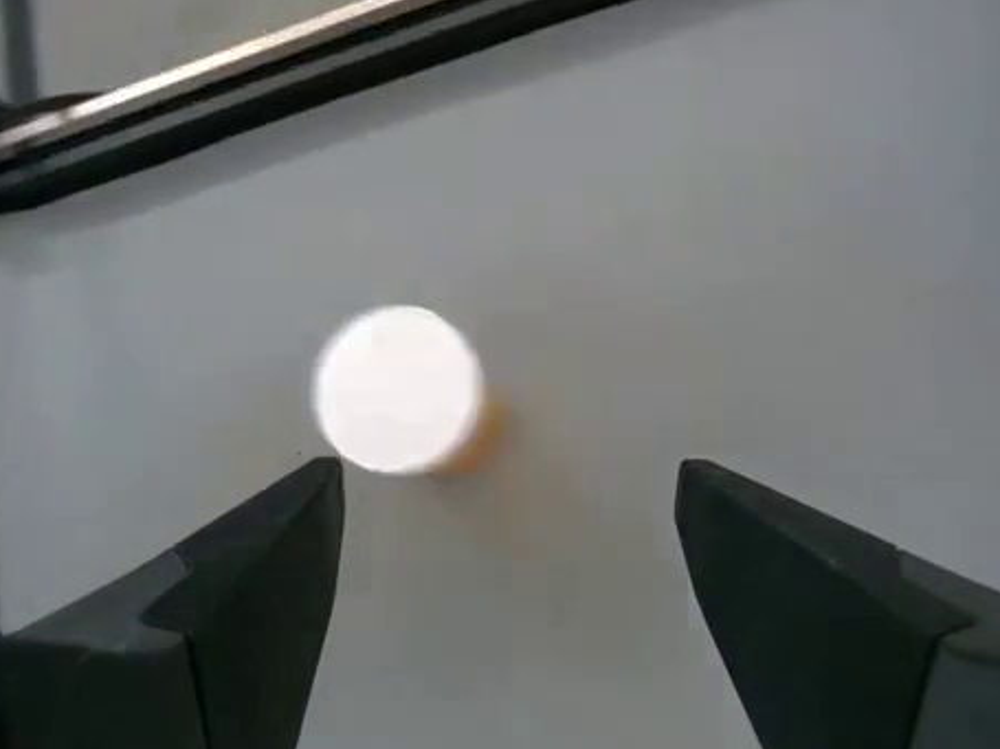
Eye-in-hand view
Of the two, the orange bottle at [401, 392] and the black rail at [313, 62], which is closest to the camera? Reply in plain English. The orange bottle is in front.
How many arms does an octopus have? Eight arms.
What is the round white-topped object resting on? It is resting on a plain grey surface.
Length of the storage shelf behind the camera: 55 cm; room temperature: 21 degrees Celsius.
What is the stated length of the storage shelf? The stated length of the storage shelf is 55 cm.
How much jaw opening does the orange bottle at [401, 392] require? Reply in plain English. Something like 47 mm.
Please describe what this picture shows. The picture shows an orange container with a round white top seen from above on a grey surface, with two dark gripper fingers in the foreground and a dark bar with a shiny edge at the upper left.
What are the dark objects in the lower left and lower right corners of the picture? They are the two dark fingers of the gripper.
